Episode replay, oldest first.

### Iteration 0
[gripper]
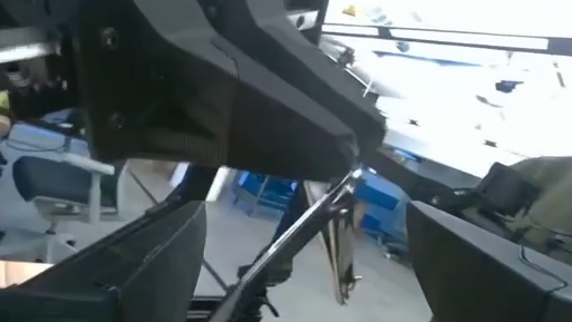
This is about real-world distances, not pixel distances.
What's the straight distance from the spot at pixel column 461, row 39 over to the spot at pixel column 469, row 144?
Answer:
distance from the spot at pixel column 461, row 39 to the spot at pixel column 469, row 144 is roughly 2.013 metres
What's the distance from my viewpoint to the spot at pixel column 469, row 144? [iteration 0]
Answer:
The estimated depth of the spot at pixel column 469, row 144 from the camera is 4.394 metres.

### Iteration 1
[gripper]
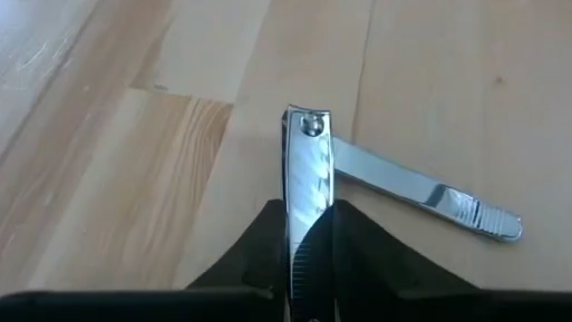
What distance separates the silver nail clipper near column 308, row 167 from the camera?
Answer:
From the lens, the silver nail clipper near column 308, row 167 is about 0.098 metres away.
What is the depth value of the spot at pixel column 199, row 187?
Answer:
The estimated depth of the spot at pixel column 199, row 187 from the camera is 0.109 metres.
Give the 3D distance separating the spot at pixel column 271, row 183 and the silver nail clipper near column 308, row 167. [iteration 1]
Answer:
The real-world distance between the spot at pixel column 271, row 183 and the silver nail clipper near column 308, row 167 is approximately 0.016 metres.
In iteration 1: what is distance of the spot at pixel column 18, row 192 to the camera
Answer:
The picture puts the spot at pixel column 18, row 192 at a depth of 0.111 metres.
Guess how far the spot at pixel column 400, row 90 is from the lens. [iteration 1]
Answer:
Seen from the camera, the spot at pixel column 400, row 90 lies at a depth of 0.122 metres.
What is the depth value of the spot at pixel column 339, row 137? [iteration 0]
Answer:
The distance between the lens and the spot at pixel column 339, row 137 is 0.091 metres.
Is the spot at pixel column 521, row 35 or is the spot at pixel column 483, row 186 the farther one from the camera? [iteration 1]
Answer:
Seen from the camera, of the spot at pixel column 521, row 35 and the spot at pixel column 483, row 186 the further one is the spot at pixel column 521, row 35.
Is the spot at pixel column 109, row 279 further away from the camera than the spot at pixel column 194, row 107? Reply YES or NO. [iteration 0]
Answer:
NO
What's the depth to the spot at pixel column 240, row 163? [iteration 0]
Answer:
From where the picture was taken, the spot at pixel column 240, row 163 is about 0.104 metres away.
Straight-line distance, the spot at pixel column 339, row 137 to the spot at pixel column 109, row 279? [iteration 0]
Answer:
The spot at pixel column 109, row 279 lies at a distance from the spot at pixel column 339, row 137 of about 0.059 metres.
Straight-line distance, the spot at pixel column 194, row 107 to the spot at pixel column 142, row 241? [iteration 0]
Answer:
The spot at pixel column 142, row 241 lies at a distance from the spot at pixel column 194, row 107 of about 0.043 metres.
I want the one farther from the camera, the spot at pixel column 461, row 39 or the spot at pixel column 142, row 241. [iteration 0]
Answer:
From the camera's viewpoint, the farther of the spot at pixel column 461, row 39 and the spot at pixel column 142, row 241 is the spot at pixel column 461, row 39.
